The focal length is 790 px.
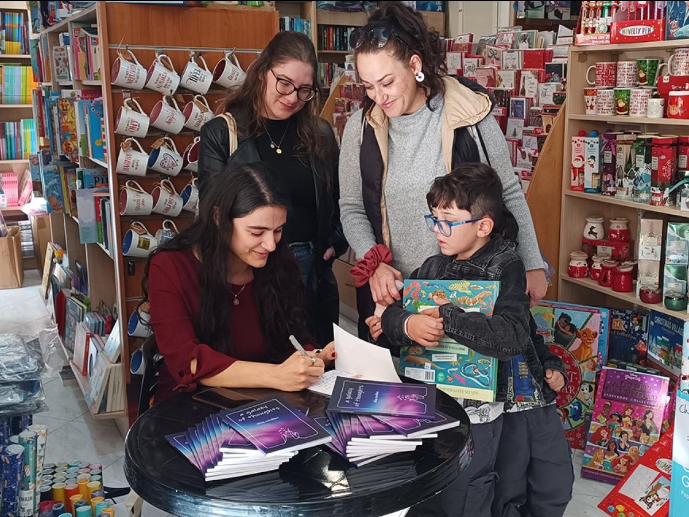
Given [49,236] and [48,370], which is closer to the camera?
[48,370]

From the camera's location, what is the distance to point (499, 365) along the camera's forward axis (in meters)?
2.04

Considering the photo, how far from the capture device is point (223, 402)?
68.6 inches

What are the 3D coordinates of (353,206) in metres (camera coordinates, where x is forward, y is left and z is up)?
(2.37, -0.03, 0.16)

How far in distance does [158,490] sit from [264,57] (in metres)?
1.42

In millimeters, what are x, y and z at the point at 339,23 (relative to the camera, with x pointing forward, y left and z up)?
(7119, 49, 2115)

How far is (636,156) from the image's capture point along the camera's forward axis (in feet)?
10.2

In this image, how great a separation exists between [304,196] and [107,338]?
1453 mm

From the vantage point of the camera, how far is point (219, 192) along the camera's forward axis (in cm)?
201

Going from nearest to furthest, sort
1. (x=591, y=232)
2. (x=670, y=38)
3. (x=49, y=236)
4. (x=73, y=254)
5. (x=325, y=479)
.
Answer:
1. (x=325, y=479)
2. (x=670, y=38)
3. (x=591, y=232)
4. (x=73, y=254)
5. (x=49, y=236)

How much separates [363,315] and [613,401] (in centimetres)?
121

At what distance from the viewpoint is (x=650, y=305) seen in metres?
3.05

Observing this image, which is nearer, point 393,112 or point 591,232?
point 393,112

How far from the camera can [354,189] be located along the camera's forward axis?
93.0 inches

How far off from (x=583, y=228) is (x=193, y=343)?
2.21 m

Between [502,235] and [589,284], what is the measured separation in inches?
53.3

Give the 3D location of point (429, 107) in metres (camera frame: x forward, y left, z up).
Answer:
(2.16, -0.23, 0.41)

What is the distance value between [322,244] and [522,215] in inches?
27.5

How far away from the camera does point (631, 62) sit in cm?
312

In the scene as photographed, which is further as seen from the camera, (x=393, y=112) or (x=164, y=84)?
(x=164, y=84)

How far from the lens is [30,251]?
6.83 meters

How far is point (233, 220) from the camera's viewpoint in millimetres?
1984

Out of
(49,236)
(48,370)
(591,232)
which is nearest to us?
(48,370)
